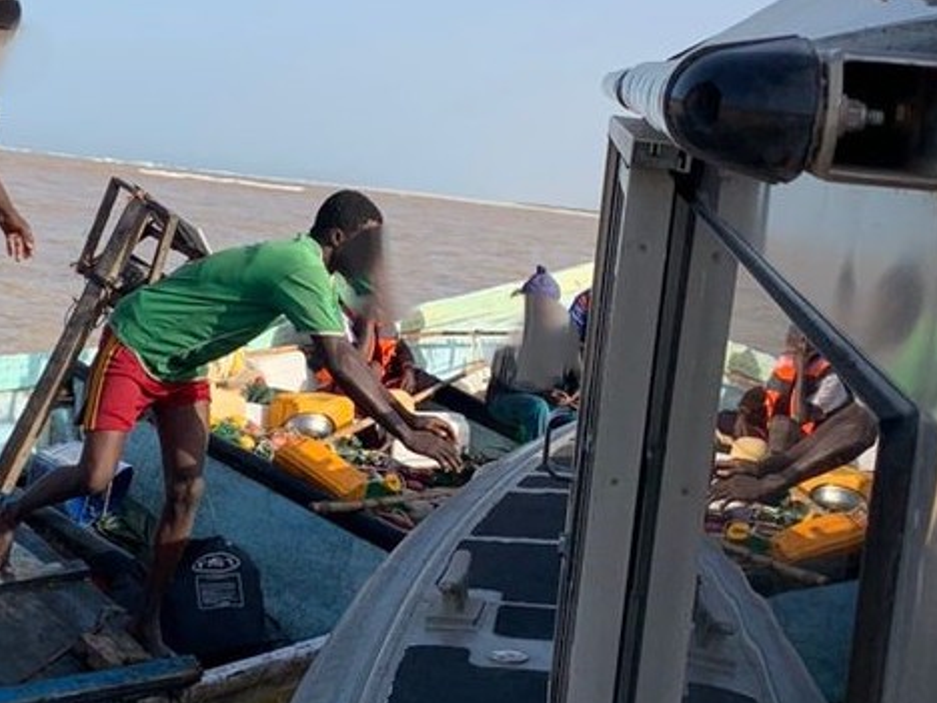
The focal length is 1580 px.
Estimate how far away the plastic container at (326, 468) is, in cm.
618.4
